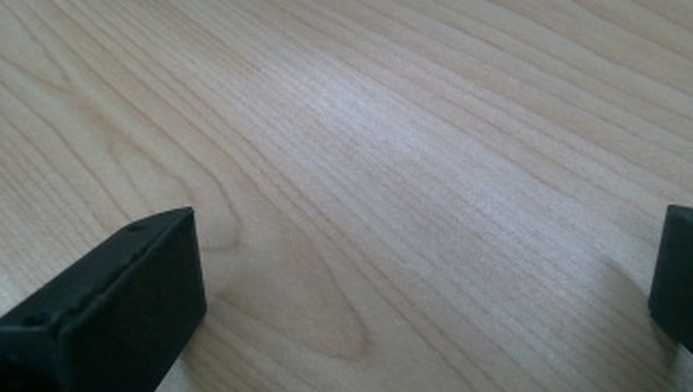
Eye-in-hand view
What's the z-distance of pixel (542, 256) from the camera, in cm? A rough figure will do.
It's 10 cm away.

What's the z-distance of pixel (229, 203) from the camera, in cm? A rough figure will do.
It's about 11 cm away.

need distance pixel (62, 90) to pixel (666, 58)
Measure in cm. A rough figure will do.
They're about 16 cm apart.

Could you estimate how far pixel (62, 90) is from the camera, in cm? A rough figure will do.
I'd estimate 13 cm.

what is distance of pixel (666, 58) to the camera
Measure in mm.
The depth is 119 mm.

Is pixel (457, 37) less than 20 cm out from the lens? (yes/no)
Yes

